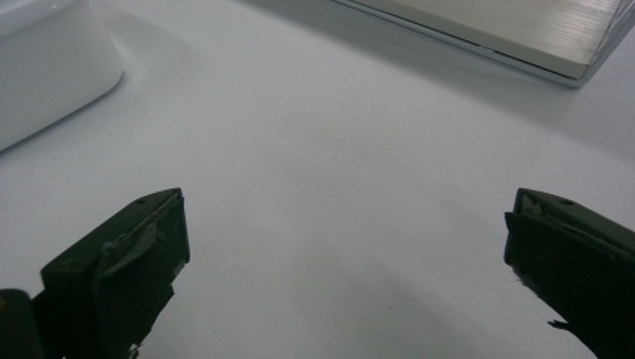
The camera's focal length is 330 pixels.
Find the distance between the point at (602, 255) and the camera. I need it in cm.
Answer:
About 6.2 cm
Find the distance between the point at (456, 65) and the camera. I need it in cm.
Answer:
About 21.6 cm
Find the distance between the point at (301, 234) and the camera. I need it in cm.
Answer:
About 15.0 cm
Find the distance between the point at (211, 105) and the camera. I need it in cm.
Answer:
About 20.0 cm
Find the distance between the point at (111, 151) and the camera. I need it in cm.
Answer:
About 18.1 cm
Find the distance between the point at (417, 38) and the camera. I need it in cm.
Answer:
About 23.4 cm
